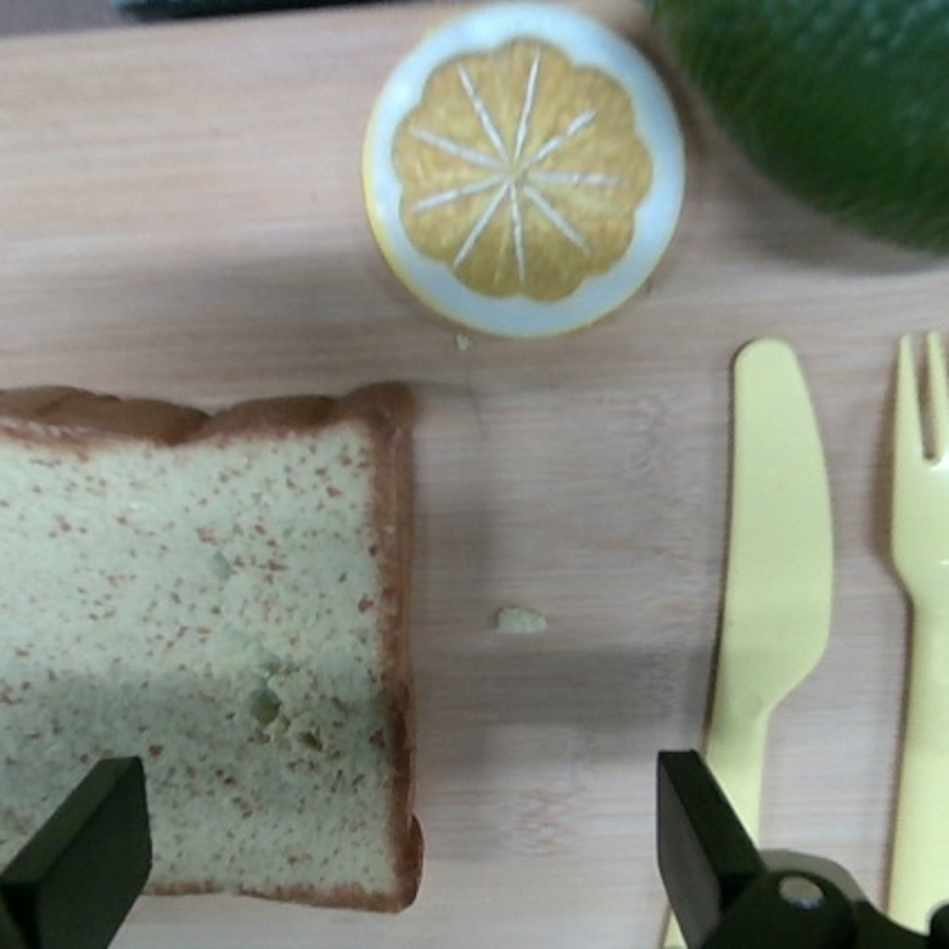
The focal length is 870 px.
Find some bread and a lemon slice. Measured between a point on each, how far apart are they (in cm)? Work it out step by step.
Bread: pixel (5, 592), depth ≈ 17.2 cm
Lemon slice: pixel (524, 155), depth ≈ 15.6 cm
Offset across the image ≈ 13.1 cm
Depth offset = 17.2 − 15.6 = 1.6 cm
Straight-line distance = √(offset across the image² + depth offset²) = √(13.1² + 1.6²) = 13.2 cm
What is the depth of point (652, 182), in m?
0.16
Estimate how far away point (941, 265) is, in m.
0.16
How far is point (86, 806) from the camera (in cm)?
12.9
